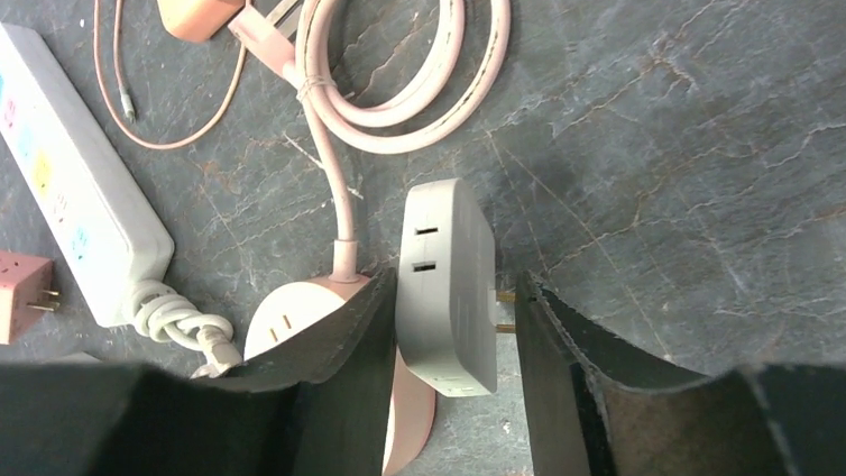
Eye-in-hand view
**Question:** Right or left: which way to slide the gripper toward the white adapter at column 112, row 237?
**Answer:** left

**Question:** What is the forward (approach-axis) distance from the jaw tips to the white adapter at column 112, row 237 in inches?
**Answer:** 4.4

